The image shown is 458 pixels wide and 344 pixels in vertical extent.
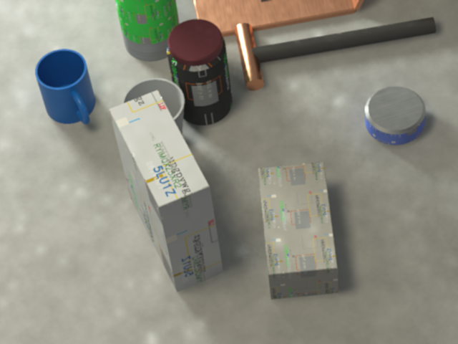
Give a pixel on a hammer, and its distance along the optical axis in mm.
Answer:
(318,44), 2046 mm

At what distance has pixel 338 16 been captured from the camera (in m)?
2.102

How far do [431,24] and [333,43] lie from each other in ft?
0.487

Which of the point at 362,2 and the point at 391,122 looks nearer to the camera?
the point at 391,122

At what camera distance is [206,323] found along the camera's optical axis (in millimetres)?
1820

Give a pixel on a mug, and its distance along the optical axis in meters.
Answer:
[64,75], 2.047 meters

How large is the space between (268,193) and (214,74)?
19.0 centimetres

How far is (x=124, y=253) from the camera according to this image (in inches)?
74.49

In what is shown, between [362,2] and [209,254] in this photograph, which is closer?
[209,254]

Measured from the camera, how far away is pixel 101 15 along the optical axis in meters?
2.143

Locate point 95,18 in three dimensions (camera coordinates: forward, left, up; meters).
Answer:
(2.141, 0.207, 0.238)

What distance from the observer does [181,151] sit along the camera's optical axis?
67.90 inches

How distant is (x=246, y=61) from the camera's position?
203.6 centimetres

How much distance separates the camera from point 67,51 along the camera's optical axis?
2002 mm

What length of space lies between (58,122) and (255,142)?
29.3 centimetres

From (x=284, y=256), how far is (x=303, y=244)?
0.030m

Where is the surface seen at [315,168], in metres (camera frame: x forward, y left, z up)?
(1.868, -0.117, 0.004)

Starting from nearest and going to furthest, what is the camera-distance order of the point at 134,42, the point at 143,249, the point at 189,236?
the point at 189,236 → the point at 143,249 → the point at 134,42

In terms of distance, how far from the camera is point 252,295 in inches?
72.39
